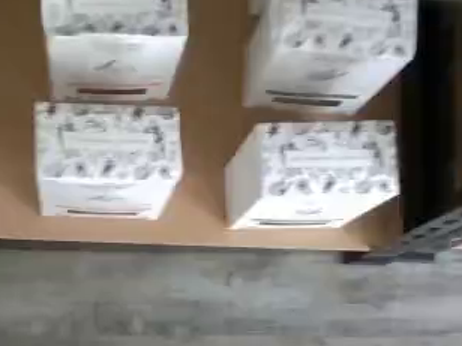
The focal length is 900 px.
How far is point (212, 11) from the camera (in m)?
0.983
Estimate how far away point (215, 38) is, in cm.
97.8
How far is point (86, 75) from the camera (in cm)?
88.1
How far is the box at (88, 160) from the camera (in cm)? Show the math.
True size ~ 12.2 cm
Endpoints: (36, 158), (181, 164)
Size in the image = sqrt((181 - 36)**2 + (164 - 158)**2) = 145 px
Distance from the camera = focal length * true size / size in the image = 900 * 12.2 / 145 = 75.7 cm
